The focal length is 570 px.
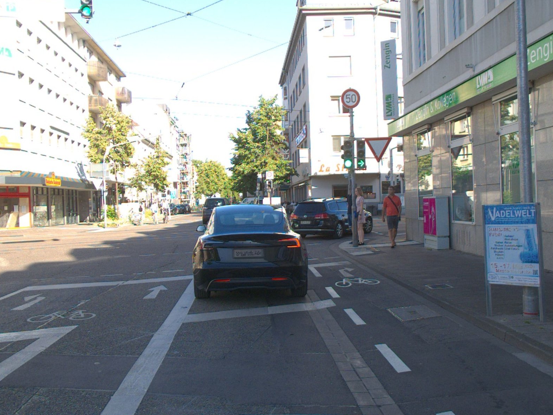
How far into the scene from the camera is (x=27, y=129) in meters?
37.0

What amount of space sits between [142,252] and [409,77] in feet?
32.5

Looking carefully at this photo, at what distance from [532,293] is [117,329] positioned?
5.55m

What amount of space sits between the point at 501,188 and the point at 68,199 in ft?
140

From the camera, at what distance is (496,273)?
6.69m

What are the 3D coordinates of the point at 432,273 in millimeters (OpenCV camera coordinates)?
(2870, 1156, 10449)

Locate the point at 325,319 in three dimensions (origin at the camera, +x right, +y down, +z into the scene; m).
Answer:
(0.64, 1.41, 7.46)

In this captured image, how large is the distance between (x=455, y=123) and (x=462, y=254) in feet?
11.1

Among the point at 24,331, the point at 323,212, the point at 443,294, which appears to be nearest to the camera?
the point at 24,331

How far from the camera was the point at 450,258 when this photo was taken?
12.4 meters

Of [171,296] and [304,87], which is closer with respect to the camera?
[171,296]

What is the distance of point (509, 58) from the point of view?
10.3 m

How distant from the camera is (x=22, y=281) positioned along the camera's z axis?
11657mm

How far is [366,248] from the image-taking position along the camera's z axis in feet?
52.6

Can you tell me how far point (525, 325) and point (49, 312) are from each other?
639cm

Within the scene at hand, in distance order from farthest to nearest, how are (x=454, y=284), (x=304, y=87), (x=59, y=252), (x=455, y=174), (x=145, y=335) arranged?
1. (x=304, y=87)
2. (x=59, y=252)
3. (x=455, y=174)
4. (x=454, y=284)
5. (x=145, y=335)

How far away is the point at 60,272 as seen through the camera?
12793 mm

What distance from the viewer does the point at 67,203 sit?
44849 mm

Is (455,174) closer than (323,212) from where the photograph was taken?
Yes

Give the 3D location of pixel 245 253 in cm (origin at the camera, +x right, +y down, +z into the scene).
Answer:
(-45, 63, 810)

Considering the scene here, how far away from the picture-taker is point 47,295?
984 cm

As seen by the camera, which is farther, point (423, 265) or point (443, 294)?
point (423, 265)

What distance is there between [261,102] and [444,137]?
35.4 meters
